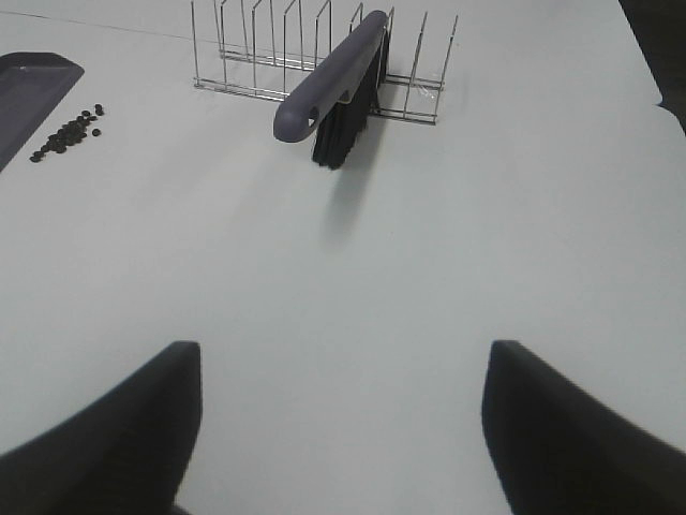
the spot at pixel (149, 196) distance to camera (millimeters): 522
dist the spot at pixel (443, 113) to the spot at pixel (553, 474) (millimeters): 602
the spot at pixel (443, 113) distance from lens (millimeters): 653
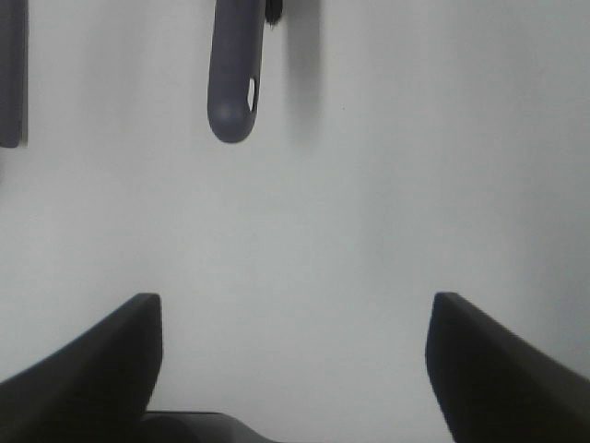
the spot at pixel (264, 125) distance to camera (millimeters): 404
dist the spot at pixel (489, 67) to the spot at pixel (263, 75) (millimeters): 192
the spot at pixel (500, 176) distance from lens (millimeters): 388
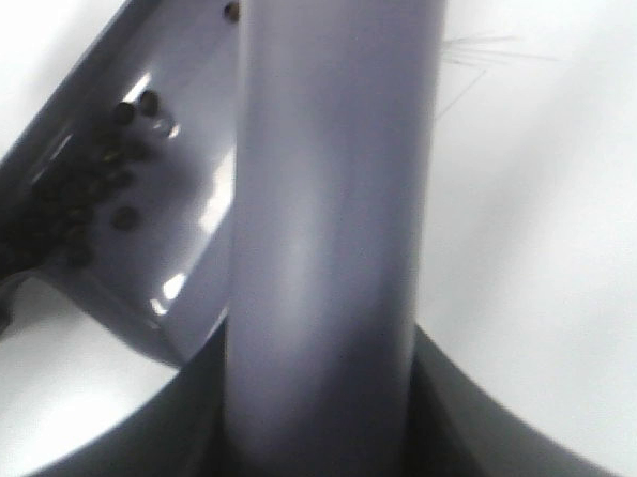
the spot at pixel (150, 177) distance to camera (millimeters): 226
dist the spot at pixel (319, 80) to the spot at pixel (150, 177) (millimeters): 164
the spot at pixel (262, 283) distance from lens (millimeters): 84
